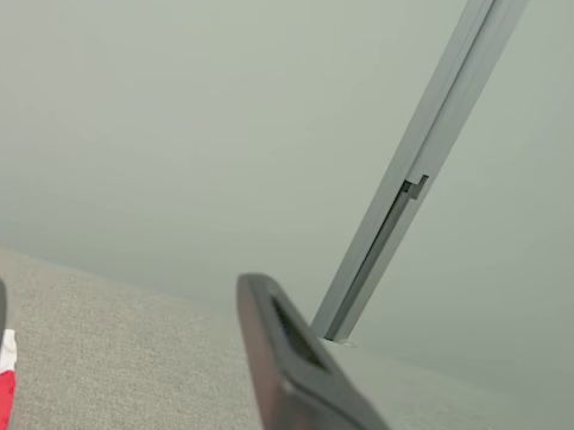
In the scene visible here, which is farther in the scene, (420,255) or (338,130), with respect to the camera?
(420,255)

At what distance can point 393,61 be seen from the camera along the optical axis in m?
0.772

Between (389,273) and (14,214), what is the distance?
1.743 feet

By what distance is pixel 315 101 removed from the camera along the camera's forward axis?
30.20 inches

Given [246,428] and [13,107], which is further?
[13,107]

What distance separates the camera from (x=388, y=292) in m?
0.893

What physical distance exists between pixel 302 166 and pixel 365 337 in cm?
28.9

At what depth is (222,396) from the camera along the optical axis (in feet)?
1.247

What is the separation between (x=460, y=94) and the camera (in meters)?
0.814

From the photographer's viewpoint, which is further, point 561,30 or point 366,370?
point 561,30

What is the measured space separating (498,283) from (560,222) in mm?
112

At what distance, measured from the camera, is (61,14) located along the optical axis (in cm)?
66.2

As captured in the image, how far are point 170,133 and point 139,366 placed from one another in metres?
0.422

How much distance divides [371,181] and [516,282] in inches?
10.70

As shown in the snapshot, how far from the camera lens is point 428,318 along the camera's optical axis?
919 mm

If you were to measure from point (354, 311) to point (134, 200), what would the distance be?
364 mm

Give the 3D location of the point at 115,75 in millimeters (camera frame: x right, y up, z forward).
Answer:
(-207, 173, 698)

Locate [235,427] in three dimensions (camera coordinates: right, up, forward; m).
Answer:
(-0.030, -0.130, 0.352)

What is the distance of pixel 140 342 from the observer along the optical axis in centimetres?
40.6

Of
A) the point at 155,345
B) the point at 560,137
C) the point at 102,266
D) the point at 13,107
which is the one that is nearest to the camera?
the point at 155,345

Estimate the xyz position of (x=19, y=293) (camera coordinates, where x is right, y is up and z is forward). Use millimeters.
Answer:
(-198, -59, 403)

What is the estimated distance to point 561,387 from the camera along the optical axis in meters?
0.996

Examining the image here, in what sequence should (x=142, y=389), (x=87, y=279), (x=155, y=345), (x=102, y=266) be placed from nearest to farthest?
1. (x=142, y=389)
2. (x=155, y=345)
3. (x=87, y=279)
4. (x=102, y=266)
